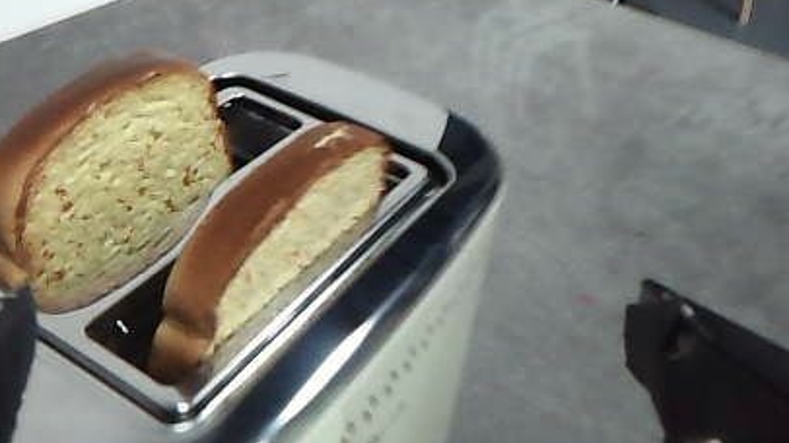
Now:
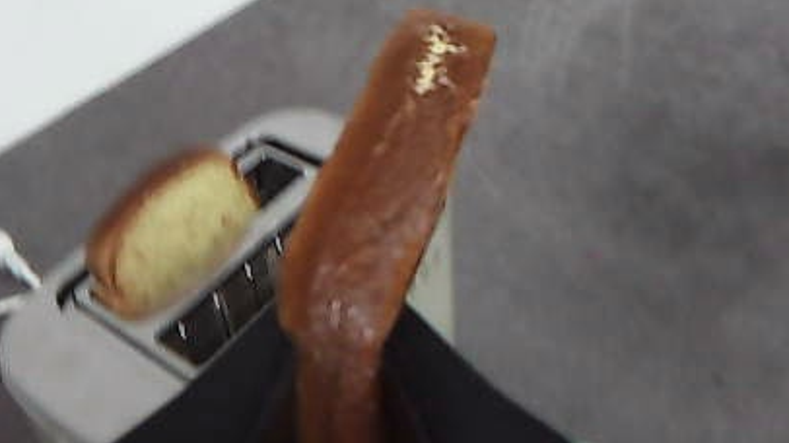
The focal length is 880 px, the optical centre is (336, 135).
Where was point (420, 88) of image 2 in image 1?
moved
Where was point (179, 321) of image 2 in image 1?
[117, 316]
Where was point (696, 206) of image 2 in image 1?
[695, 251]
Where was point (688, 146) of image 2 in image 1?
[673, 186]
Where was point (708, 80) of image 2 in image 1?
[680, 121]
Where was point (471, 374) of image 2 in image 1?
on the gripper
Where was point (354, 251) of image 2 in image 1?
moved
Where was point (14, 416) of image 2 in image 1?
out of view
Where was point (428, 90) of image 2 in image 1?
moved
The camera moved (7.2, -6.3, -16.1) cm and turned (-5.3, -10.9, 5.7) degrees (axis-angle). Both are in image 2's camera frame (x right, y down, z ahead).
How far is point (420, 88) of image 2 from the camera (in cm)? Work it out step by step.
Match in image 1: it moved, so can't triangulate
Estimated depth ≈ 11.6 cm
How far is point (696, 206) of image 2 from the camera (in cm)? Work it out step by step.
Match in image 1: (695, 251)
Lens distortion: small
Corrected for the turn = (695, 251) rotated by (5.3, 10.9, -5.7) degrees = (913, 128)
Parallax in x = 913 - 696 = 217 px
Pixels from centre = 913 - 336 = 577 px
Depth = (focal length · move right - pixels from centre · move ahead) / parallax = (880 · 7.2 - 577 · (-16.1)) / 217 = (6336 - (-9289.7)) / 217 = 15625.7 / 217 = 72.0 cm
